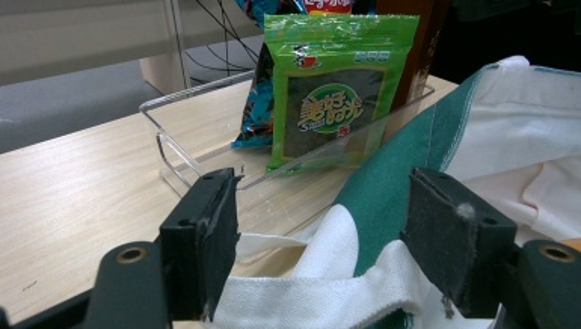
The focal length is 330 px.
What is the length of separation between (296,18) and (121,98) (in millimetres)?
1926

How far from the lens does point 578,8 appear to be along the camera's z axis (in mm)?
200

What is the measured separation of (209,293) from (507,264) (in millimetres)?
65

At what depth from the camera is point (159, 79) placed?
1.877m

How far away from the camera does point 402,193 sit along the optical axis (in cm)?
15.1

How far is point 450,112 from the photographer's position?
159 mm

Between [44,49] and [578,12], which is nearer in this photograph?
[578,12]

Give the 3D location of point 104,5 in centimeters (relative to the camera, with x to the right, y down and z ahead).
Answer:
(-73.3, -63.0, 130.7)

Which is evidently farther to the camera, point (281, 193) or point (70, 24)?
point (70, 24)

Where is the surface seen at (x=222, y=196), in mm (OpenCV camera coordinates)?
(-19, 9, 92)

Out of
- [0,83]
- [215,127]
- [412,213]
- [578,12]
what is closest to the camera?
[412,213]

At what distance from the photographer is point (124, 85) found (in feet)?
6.653

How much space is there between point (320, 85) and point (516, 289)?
0.222 m

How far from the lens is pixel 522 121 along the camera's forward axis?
224 mm

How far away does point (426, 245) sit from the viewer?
8.7 cm

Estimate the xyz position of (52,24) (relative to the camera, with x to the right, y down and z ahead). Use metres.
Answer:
(-0.883, -0.517, 1.228)

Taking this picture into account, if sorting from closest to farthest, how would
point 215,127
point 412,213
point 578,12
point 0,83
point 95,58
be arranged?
point 412,213
point 578,12
point 215,127
point 0,83
point 95,58

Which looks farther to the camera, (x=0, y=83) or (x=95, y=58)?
(x=95, y=58)

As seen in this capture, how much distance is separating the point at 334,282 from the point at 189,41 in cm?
167.6

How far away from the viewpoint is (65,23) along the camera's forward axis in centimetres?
125.4

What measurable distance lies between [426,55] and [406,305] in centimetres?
26.4

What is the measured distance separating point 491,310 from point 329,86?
219 millimetres

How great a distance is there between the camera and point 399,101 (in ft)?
1.015
